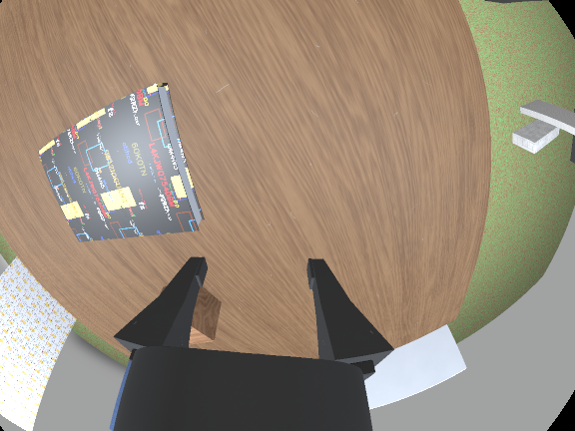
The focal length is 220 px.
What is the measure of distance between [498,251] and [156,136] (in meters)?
2.48

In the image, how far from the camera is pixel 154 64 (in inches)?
4.26

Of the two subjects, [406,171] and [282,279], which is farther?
[282,279]

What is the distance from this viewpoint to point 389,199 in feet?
0.59

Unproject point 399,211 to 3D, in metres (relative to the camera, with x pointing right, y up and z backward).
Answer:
(0.107, 0.004, -0.188)

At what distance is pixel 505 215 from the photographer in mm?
1112

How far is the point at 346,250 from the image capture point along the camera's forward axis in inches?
8.25

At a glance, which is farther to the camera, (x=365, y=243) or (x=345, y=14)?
(x=365, y=243)

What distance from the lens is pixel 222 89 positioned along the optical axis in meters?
0.13

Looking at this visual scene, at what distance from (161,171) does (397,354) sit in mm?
666

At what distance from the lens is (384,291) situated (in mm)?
255

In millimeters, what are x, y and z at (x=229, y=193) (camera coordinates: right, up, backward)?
(-47, 18, -169)

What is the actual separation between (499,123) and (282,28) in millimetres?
1471

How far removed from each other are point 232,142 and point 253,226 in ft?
0.25

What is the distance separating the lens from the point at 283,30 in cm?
10.7

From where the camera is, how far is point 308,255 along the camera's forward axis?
0.21 meters
